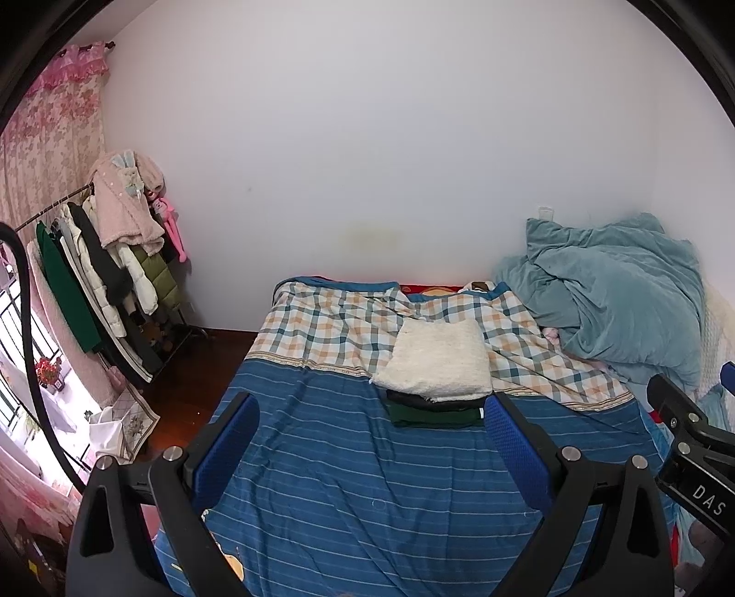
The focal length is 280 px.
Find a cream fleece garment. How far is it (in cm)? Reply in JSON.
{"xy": [434, 361], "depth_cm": 73.3}
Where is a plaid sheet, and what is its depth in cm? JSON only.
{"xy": [331, 326], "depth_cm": 113.7}
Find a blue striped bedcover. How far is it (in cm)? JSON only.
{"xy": [349, 482], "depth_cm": 63.8}
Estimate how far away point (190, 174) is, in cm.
114.2
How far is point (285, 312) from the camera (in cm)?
119.5
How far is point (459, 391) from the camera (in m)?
0.702
